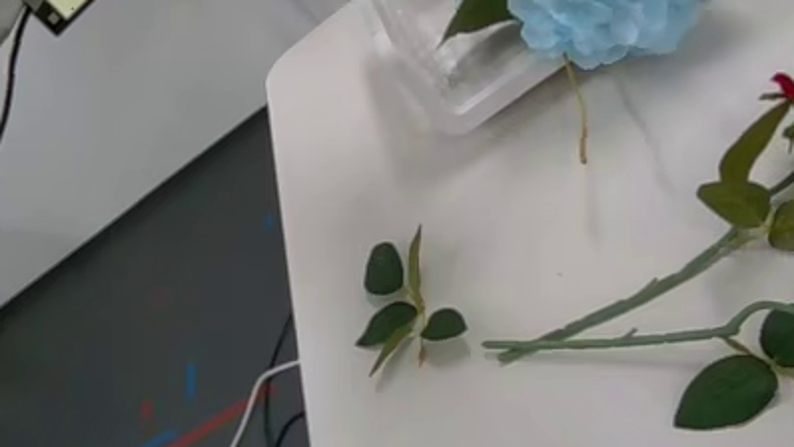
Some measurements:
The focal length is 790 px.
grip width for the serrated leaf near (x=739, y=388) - 3.3 centimetres
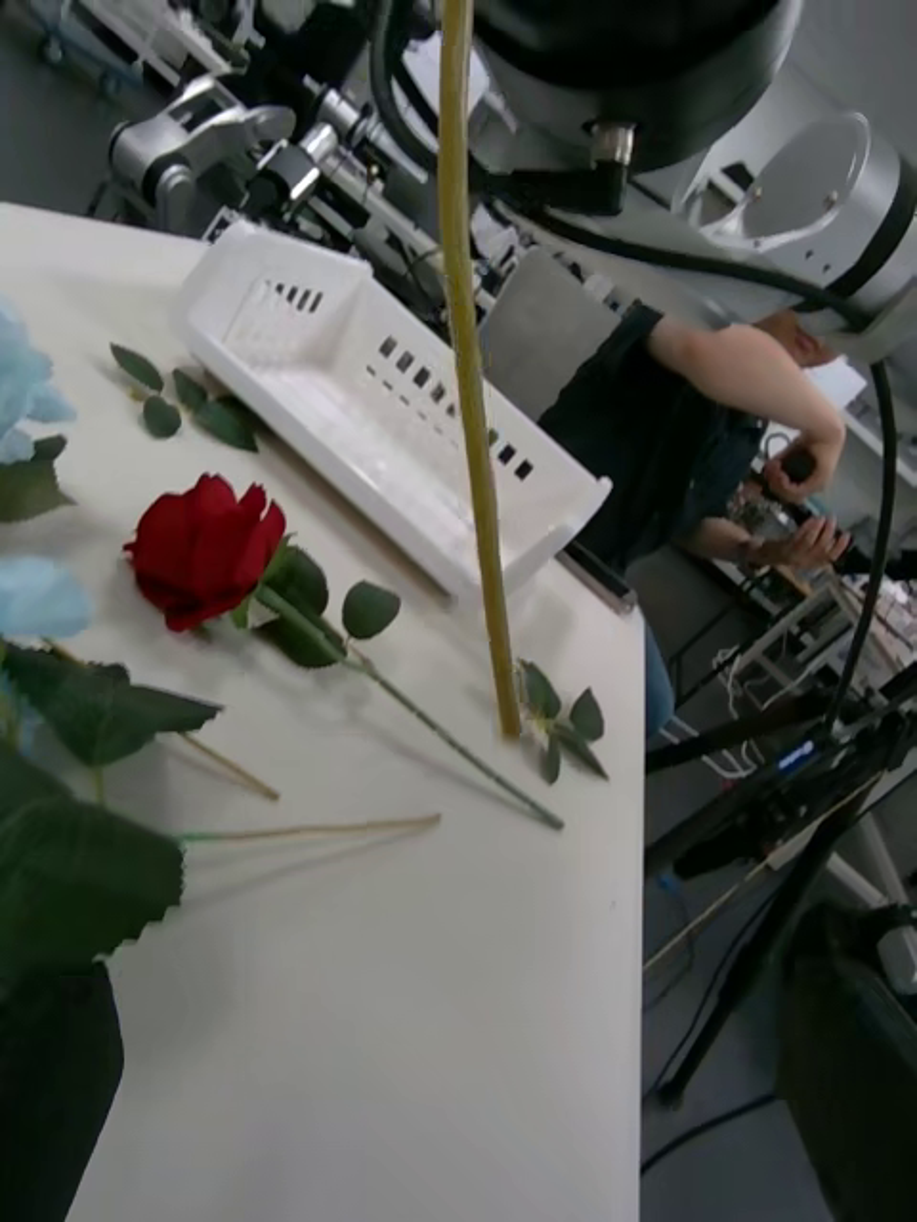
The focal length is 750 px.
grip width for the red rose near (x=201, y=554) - 8.0 centimetres
